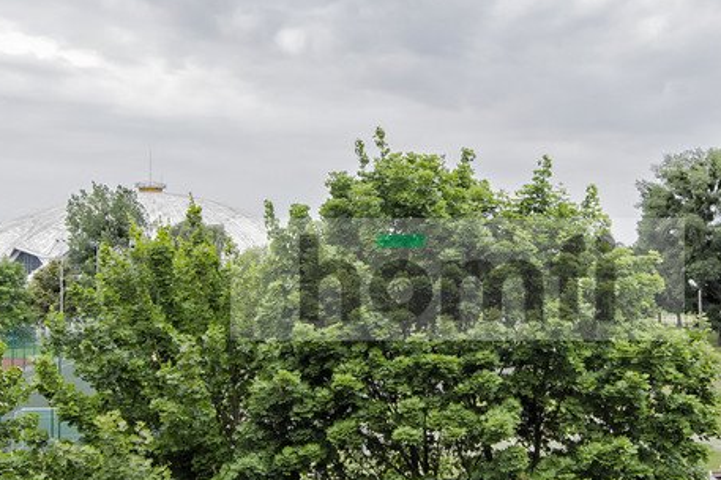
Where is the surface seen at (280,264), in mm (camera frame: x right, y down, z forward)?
(-1117, 365, 12733)

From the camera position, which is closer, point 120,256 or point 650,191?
point 120,256

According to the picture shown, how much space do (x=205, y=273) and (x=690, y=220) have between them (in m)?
59.9

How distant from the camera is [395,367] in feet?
37.5

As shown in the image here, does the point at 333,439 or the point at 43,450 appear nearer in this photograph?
the point at 333,439

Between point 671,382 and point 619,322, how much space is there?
3.72ft

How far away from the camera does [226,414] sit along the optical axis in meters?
13.2

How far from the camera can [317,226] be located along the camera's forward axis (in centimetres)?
1261

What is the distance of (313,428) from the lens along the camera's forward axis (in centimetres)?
1211

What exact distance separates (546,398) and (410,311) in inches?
88.6

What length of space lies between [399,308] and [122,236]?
60.4 meters

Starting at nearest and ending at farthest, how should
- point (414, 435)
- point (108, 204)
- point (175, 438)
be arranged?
1. point (414, 435)
2. point (175, 438)
3. point (108, 204)

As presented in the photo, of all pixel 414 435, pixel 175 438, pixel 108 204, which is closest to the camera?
pixel 414 435

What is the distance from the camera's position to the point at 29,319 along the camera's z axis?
64.8 metres

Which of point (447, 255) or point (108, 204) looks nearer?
point (447, 255)

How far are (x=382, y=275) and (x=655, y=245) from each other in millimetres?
60865

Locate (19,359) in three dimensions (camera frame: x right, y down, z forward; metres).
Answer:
(-23.27, 8.33, 63.23)

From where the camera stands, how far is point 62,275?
6257 centimetres

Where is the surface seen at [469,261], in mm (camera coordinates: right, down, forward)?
(1510, 301, 11943)

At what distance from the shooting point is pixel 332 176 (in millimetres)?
13037

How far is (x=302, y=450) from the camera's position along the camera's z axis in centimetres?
1175

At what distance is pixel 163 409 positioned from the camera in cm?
1238

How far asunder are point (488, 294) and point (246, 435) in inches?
152
